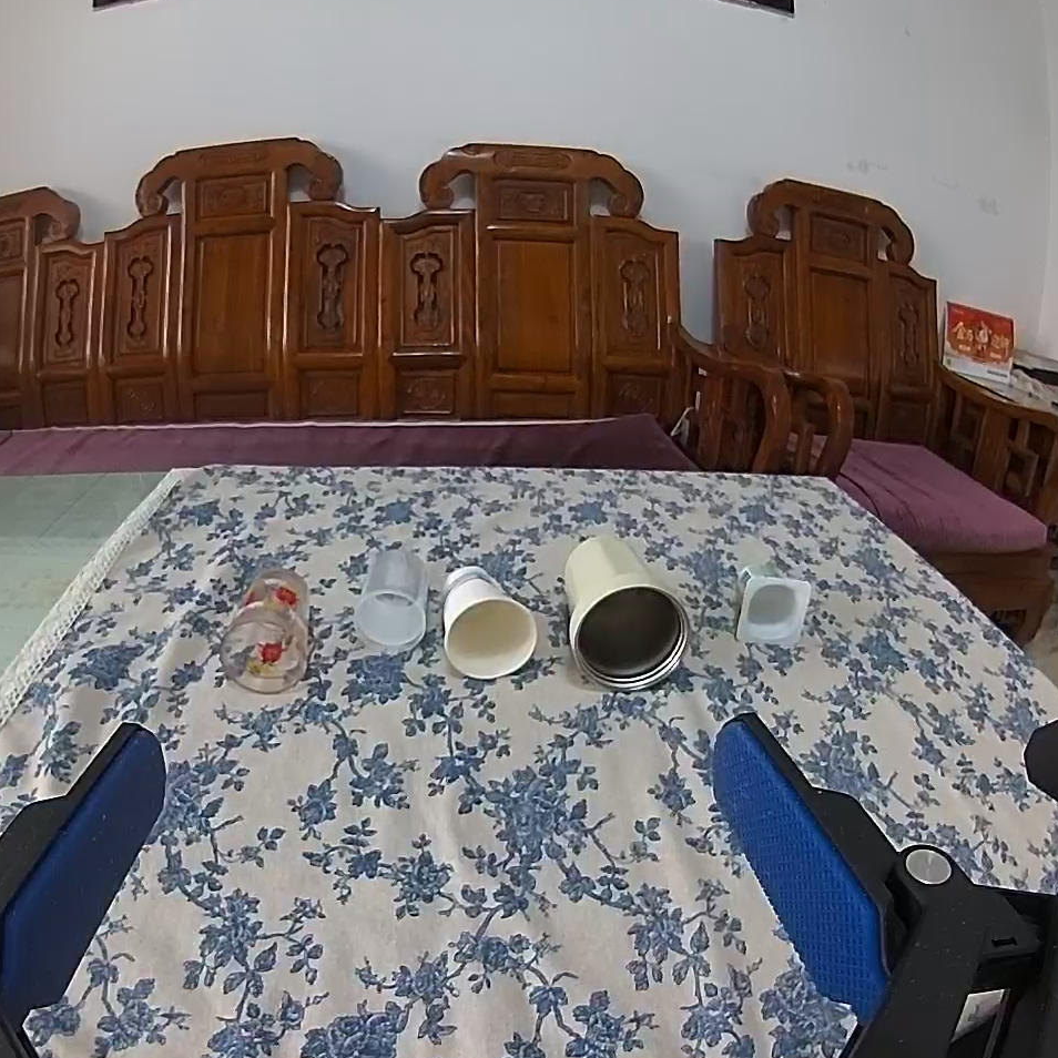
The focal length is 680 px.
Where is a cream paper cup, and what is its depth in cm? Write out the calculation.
Location: (489, 624)
Edges: (441, 623), (536, 623)
Size in pixels = 536 - 441 = 95 px
Real size ≈ 7.5 cm
Depth = focal length · real size / size in pixels = 680 · 7.5 / 95 = 53.7 cm
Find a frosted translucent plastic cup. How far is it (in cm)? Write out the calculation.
Location: (393, 598)
Edges: (382, 648), (411, 551)
Size in pixels = √((411 - 382)² + (648 - 551)²) = 101 px
Real size ≈ 8.8 cm
Depth = focal length · real size / size in pixels = 680 · 8.8 / 101 = 59.2 cm
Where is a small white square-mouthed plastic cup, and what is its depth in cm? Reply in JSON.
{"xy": [771, 609], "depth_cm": 56.2}
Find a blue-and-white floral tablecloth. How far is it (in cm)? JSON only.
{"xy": [441, 943], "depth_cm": 31.8}
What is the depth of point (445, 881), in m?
0.359
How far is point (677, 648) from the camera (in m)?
0.510
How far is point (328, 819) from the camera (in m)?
0.399
